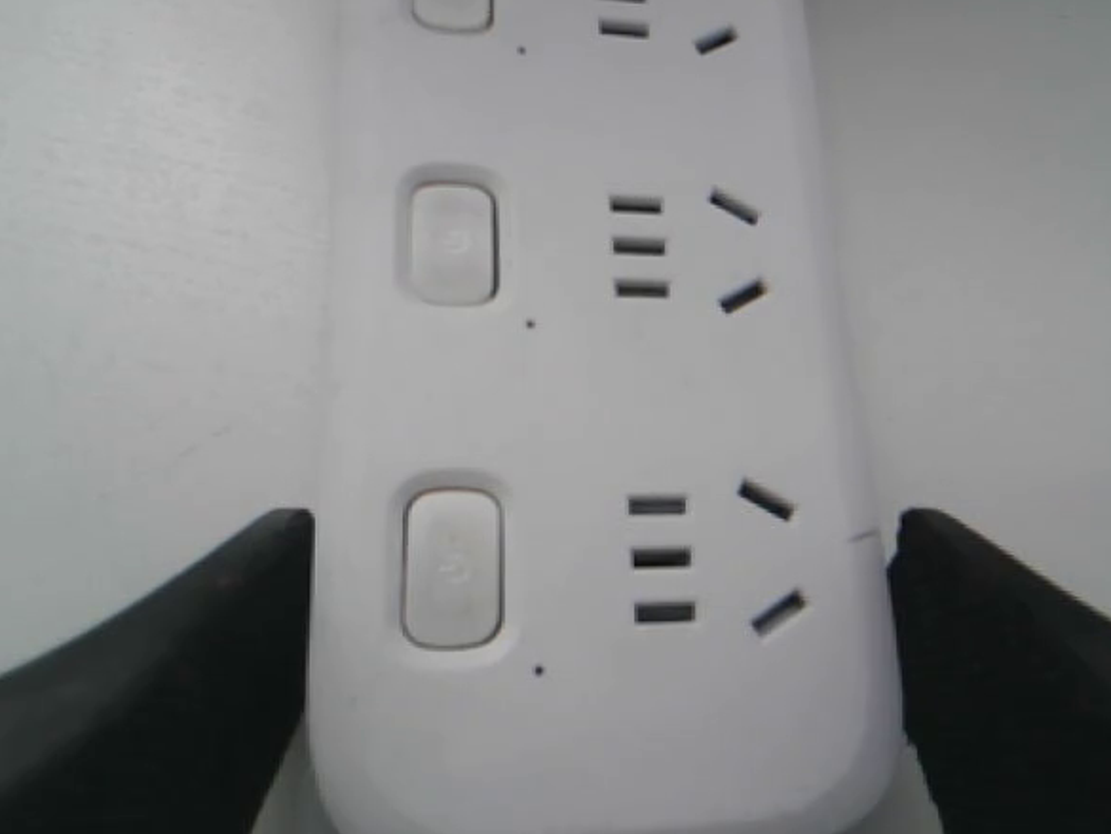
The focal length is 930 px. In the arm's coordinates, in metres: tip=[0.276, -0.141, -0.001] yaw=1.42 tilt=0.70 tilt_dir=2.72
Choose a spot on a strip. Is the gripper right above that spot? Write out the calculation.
Strip: pixel (604, 390)
Going straight down, the gripper lands at: (613, 615)
Error right in the image ≈ -0.004 m
Error up in the image ≈ 0.026 m
Image right, in the arm's axes = (cos(yaw), sin(yaw)) = (cos(1.42), sin(1.42)) = (0.150, 0.989)
Image up, in the arm's axes = (-sin(yaw), cos(yaw)) = (-0.989, 0.150)
Move = error right * image right + error up * image up = -0.004 * (0.150, 0.989) + 0.026 * (-0.989, 0.150) = (-0.026, 0.000) m
Goal = tip + move = (0.276, -0.141) + (-0.026, 0.000) = (0.250, -0.141) m
Length of the move = sqrt((-0.026)^2 + 0.000^2) = 0.026 m
Lined up (within 0.02 m)? 0.026 >= 0.02, so no
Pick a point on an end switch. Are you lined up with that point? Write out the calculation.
End switch: pixel (452, 565)
Going straight down, the gripper lands at: (613, 615)
Error right in the image ≈ -0.021 m
Error up in the image ≈ 0.004 m
Image right, in the arm's axes = (cos(yaw), sin(yaw)) = (cos(1.42), sin(1.42)) = (0.150, 0.989)
Image up, in the arm's axes = (-sin(yaw), cos(yaw)) = (-0.989, 0.150)
Move = error right * image right + error up * image up = -0.021 * (0.150, 0.989) + 0.004 * (-0.989, 0.150) = (-0.007, -0.020) m
Goal = tip + move = (0.276, -0.141) + (-0.007, -0.020) = (0.269, -0.161) m
Length of the move = sqrt((-0.007)^2 + (-0.020)^2) = 0.021 m
Lined up (within 0.02 m)? 0.021 >= 0.02, so no
